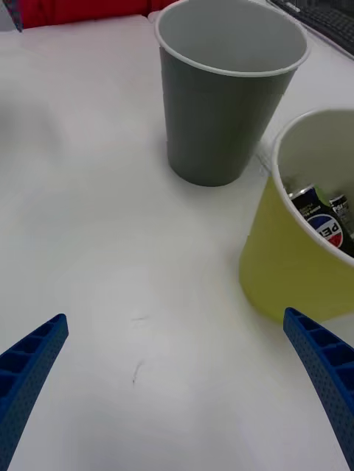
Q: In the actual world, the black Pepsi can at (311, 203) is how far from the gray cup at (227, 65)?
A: 11.9 in
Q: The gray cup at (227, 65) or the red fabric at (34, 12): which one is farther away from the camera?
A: the red fabric
